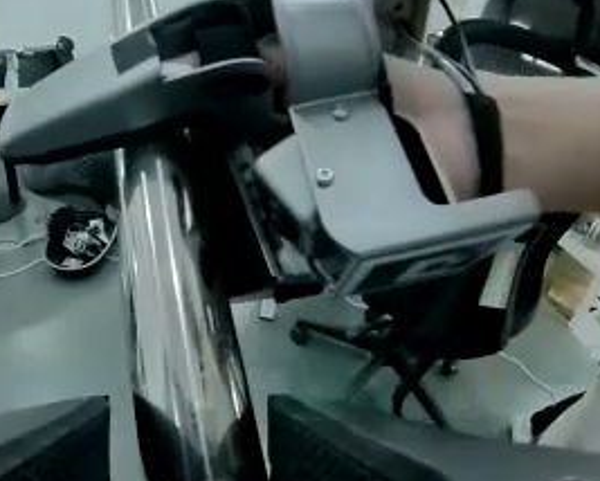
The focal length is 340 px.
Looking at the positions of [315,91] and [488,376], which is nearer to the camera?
[315,91]

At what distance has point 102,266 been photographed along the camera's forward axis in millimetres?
1421

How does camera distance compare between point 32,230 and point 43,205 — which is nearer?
point 32,230

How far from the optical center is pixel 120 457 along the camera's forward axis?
0.743 m

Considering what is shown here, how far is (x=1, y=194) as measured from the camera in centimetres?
173.3

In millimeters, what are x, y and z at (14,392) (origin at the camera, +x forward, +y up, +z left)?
(760, -501, 852)

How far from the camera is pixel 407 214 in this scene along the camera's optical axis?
11.0 centimetres

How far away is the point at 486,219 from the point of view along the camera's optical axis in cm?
11.0

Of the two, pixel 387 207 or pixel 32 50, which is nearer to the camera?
pixel 387 207

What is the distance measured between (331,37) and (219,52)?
1.59 inches

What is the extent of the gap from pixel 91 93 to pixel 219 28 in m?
0.055

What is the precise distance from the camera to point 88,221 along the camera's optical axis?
1.447 m

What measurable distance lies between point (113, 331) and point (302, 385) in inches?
28.23

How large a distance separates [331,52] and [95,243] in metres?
1.550

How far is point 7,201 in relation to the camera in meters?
1.684

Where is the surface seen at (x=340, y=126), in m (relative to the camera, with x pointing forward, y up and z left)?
(0.113, 0.037, -0.014)

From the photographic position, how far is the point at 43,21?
2862 mm

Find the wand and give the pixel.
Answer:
[192, 410]
